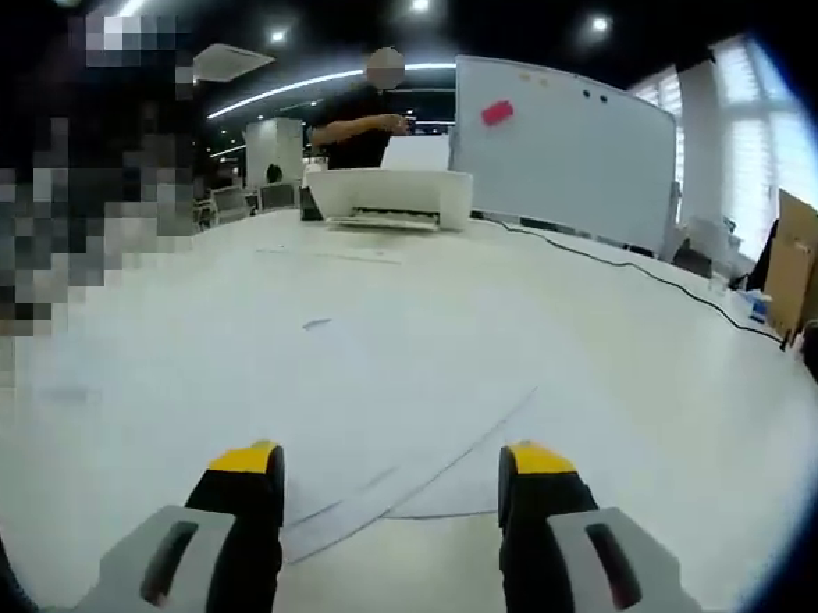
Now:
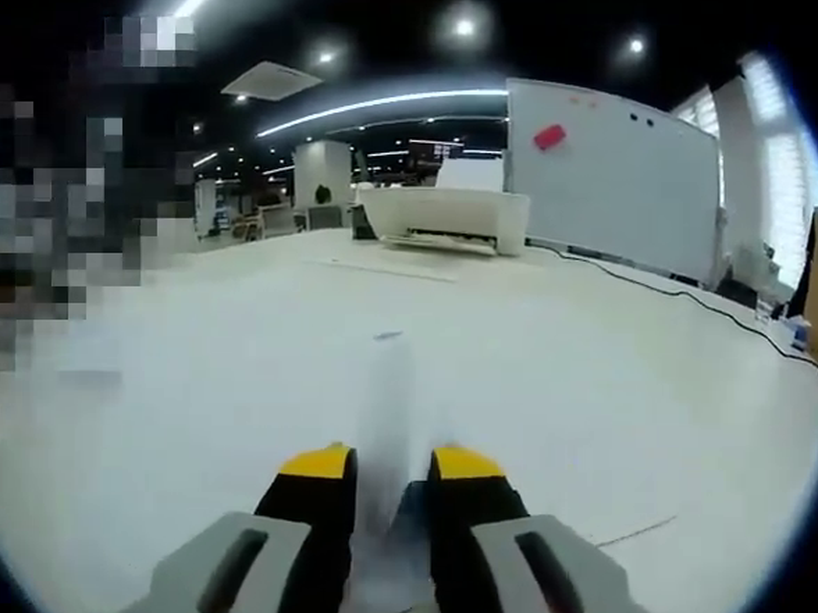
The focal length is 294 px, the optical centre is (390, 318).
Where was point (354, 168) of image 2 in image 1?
[305, 144]
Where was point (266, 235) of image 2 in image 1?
[219, 219]
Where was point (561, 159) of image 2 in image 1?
[509, 134]
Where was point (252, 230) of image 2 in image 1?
[205, 213]
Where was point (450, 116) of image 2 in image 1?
[403, 89]
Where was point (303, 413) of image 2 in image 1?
[254, 397]
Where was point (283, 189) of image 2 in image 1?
[235, 169]
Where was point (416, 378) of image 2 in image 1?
[346, 360]
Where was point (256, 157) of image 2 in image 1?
[208, 139]
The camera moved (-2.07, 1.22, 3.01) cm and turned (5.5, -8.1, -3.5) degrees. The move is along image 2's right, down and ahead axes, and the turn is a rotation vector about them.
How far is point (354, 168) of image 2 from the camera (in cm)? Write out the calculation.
Same point in image 1: (305, 144)
Lens distortion: too large to triangulate
Estimated depth: about 512.3 cm
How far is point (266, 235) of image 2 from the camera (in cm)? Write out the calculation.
Same point in image 1: (219, 219)
Lens distortion: too large to triangulate
Estimated depth: about 346.8 cm
